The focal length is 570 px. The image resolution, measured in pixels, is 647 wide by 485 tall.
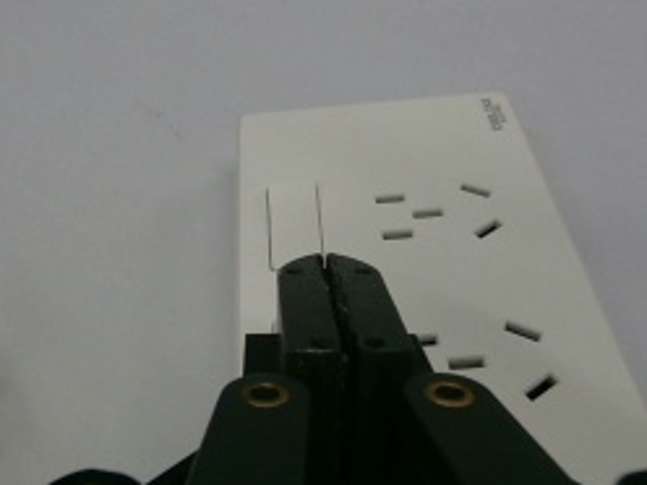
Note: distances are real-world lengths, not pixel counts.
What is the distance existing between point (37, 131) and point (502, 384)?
0.194 meters

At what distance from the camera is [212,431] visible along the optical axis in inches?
2.44

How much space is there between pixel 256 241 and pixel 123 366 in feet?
0.171

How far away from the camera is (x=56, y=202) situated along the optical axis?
0.193m

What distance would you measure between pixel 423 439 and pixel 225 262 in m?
0.119

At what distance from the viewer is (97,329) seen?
0.161 m

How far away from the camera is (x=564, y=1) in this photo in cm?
26.0

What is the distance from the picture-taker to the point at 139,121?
0.219 m

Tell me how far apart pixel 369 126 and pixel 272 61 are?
0.275 ft

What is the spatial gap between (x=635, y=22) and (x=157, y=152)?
0.662ft

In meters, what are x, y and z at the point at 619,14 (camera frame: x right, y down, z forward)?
(0.123, -0.095, 0.252)

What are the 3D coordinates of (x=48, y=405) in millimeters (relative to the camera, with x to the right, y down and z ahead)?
(-75, 44, 147)

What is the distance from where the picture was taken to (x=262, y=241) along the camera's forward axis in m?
0.150

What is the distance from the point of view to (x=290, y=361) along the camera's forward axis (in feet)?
0.247

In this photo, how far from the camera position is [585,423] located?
11.7 centimetres

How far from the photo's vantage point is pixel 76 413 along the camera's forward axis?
14.5cm

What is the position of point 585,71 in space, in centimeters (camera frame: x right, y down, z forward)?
(10.0, -6.5, 22.9)

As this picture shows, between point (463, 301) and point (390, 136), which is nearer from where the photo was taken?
point (463, 301)

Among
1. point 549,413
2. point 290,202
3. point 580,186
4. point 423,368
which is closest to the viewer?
point 423,368

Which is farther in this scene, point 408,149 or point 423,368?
point 408,149

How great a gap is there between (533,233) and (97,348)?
0.402 feet

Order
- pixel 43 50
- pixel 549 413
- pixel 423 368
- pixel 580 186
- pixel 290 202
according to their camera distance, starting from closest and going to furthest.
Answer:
pixel 423 368 → pixel 549 413 → pixel 290 202 → pixel 580 186 → pixel 43 50

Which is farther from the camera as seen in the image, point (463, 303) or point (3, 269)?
point (3, 269)
